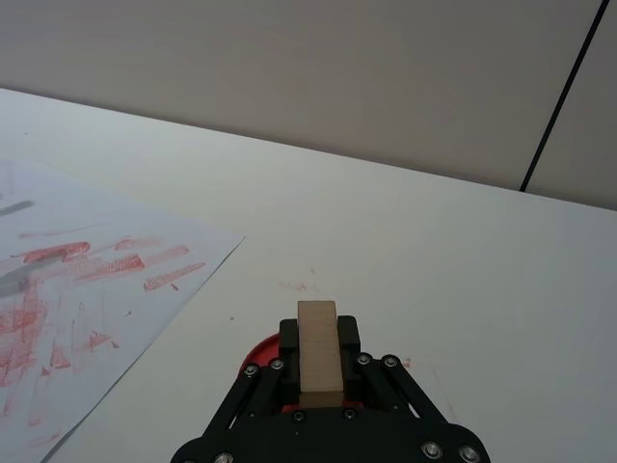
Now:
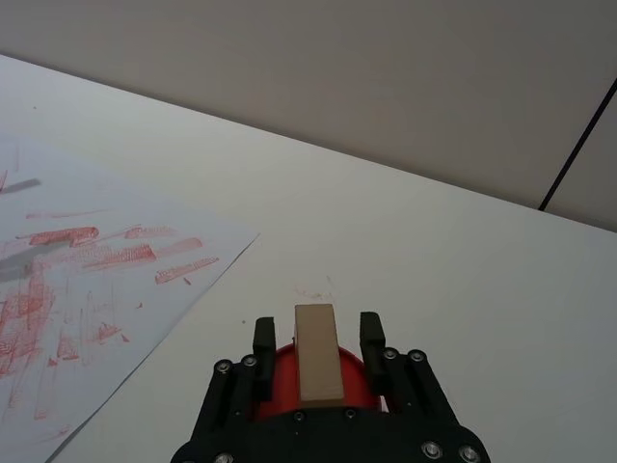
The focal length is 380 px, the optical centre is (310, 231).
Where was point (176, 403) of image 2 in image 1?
[164, 403]
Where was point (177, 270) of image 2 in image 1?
[165, 277]
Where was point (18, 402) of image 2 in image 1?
[13, 411]
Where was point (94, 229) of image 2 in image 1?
[86, 243]
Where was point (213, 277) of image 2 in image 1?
[200, 281]
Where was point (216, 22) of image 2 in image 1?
[195, 37]
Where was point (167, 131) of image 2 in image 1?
[155, 146]
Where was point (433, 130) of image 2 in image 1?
[413, 124]
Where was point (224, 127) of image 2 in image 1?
[210, 138]
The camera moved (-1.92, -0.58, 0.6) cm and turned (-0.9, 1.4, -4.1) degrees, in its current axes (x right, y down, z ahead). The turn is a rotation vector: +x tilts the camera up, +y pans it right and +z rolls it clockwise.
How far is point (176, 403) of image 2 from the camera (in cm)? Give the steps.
Same point in image 1: (164, 403)
Lens distortion: small
With the camera's turn undone = (164, 403) rotated by (0.9, -1.4, 4.1) degrees = (142, 386)
Parallax in x = 142 − 176 = -34 px
Pixels from centre = 142 − 310 = -168 px
Depth = (focal length × move right − pixels from centre × move ahead) / parallax = (380 × (-1.92) − (-168) × 0.6) / (-34) = (-729.6 − (-100.8)) / (-34) = -628.8 / (-34) = 18.5 cm
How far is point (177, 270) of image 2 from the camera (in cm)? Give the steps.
Same point in image 1: (165, 277)
Lens distortion: small
With the camera's turn undone = (165, 277) rotated by (0.9, -1.4, 4.1) degrees = (152, 260)
Parallax in x = 152 − 177 = -25 px
Pixels from centre = 152 − 310 = -158 px
Depth = (focal length × move right − pixels from centre × move ahead) / parallax = (380 × (-1.92) − (-158) × 0.6) / (-25) = (-729.6 − (-94.8)) / (-25) = -634.8 / (-25) = 25.4 cm
